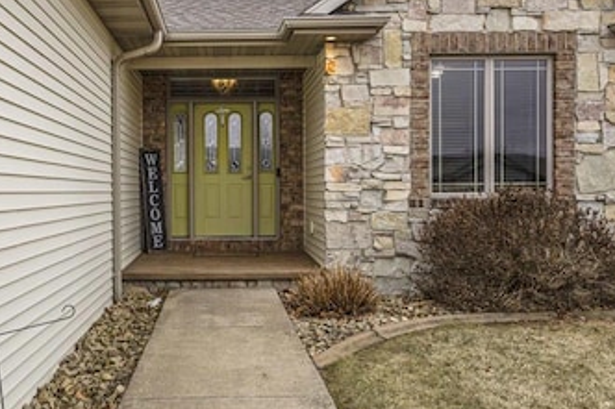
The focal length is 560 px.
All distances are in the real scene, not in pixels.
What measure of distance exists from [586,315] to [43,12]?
17.1 feet

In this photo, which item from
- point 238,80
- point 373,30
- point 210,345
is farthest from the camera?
point 238,80

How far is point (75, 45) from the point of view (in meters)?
4.34

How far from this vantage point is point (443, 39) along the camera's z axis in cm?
625

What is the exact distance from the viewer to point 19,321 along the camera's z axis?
3.08 metres

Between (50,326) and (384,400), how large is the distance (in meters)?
2.23

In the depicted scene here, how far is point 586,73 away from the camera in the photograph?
6518 millimetres

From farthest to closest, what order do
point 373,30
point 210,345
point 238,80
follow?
1. point 238,80
2. point 373,30
3. point 210,345

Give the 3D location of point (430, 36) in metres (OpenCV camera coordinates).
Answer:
(1.26, -1.80, 6.24)

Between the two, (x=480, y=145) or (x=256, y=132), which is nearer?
(x=480, y=145)

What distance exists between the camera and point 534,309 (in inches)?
221

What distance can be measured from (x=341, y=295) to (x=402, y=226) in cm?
130

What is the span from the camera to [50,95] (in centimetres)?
369

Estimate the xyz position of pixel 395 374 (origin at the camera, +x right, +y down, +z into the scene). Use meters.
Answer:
(0.56, 1.14, 3.91)

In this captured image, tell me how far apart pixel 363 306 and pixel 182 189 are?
3723 mm

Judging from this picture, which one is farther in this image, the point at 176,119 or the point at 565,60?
the point at 176,119

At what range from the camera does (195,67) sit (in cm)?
690

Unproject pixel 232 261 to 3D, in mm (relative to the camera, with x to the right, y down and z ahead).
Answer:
(-972, 715, 6976)

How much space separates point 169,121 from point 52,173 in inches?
168

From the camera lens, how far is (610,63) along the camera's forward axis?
6582mm

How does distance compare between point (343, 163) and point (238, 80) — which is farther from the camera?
point (238, 80)

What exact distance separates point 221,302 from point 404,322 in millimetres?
1749

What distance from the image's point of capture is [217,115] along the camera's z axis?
8.07 metres
